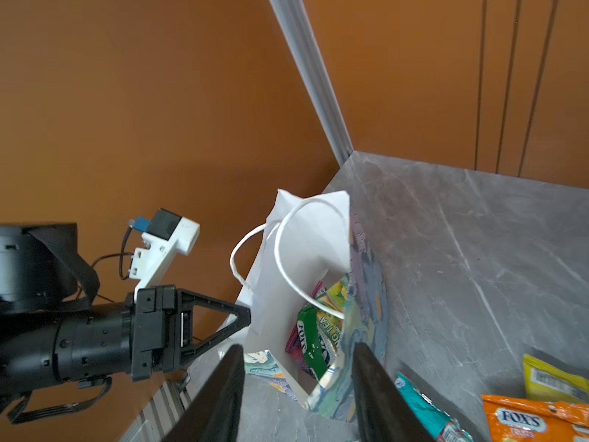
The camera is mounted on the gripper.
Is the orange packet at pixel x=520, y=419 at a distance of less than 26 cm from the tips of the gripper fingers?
no
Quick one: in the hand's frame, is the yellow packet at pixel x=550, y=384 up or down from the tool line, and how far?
21.0 cm down
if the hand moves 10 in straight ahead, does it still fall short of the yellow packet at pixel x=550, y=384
no
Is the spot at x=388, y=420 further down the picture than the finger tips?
yes
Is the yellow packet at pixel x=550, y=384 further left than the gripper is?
no
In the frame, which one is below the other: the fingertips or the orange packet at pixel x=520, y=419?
the orange packet at pixel x=520, y=419
